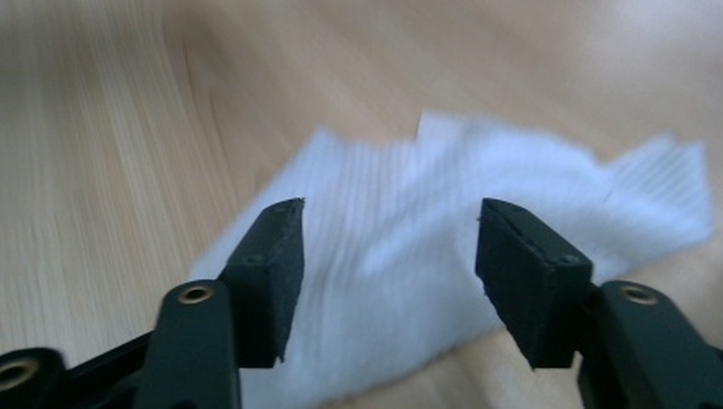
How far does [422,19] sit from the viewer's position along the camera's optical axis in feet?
0.69

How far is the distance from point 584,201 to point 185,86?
181 mm

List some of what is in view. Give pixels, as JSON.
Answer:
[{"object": "white wipe", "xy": [476, 213]}]

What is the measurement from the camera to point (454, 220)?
13.3 cm

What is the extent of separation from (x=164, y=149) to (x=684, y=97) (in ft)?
0.77

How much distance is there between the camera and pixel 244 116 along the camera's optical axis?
16.6 cm

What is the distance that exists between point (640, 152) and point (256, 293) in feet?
0.53

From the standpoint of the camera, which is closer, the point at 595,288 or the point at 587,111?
the point at 595,288

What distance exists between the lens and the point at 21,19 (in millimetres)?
215

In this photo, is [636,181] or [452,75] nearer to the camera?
[636,181]

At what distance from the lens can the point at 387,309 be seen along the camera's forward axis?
11.6 cm

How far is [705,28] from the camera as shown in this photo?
0.658 feet

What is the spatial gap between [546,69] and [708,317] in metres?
0.12

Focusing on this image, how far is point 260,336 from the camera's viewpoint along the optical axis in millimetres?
70

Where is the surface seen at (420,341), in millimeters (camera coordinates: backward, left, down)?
(-109, -18, 40)

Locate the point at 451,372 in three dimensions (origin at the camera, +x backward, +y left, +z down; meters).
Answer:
(-0.104, -0.026, 0.048)

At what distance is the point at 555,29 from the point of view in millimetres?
202

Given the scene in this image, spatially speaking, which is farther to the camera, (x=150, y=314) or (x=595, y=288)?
(x=150, y=314)
